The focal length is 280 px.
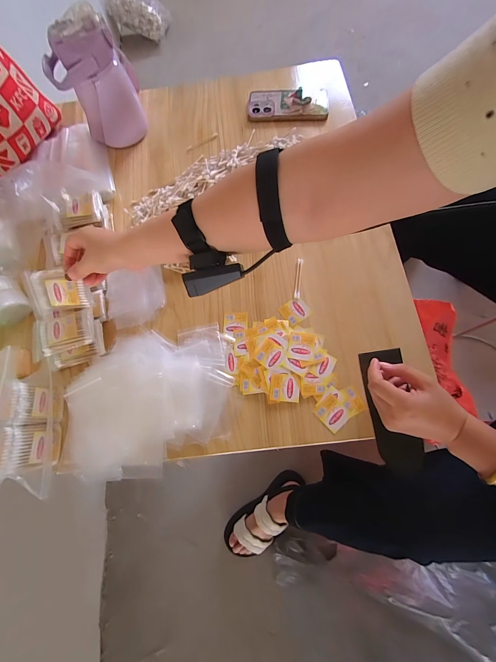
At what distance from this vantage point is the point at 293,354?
16.53 inches

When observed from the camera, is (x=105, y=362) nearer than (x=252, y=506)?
Yes

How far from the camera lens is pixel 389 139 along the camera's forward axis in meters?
0.198

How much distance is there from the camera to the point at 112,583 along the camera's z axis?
778mm

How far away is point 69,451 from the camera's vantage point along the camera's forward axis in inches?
15.07

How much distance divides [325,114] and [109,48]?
395 mm

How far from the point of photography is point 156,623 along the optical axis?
0.766 metres

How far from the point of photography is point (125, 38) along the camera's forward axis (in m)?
1.604

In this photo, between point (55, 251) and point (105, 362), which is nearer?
point (105, 362)

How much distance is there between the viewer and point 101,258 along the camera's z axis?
0.352 m

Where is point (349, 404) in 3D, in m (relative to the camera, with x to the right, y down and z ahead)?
(0.148, 0.108, 0.404)

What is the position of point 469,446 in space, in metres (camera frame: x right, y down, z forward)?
(0.268, 0.140, 0.335)

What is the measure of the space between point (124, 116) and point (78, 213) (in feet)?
0.759

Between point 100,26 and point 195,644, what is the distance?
1391mm

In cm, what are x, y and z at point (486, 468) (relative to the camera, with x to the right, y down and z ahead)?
(27.9, 16.1, 32.4)

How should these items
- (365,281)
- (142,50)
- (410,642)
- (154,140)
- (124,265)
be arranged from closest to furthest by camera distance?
(124,265), (365,281), (154,140), (410,642), (142,50)

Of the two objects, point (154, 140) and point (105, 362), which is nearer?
point (105, 362)

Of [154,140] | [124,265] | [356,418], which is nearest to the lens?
[124,265]

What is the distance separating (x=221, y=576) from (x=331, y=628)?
11.97 inches

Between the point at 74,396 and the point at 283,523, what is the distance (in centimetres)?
61.1

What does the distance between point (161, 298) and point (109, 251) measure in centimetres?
12.7

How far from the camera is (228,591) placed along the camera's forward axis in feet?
2.559

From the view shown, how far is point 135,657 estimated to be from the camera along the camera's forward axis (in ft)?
2.387
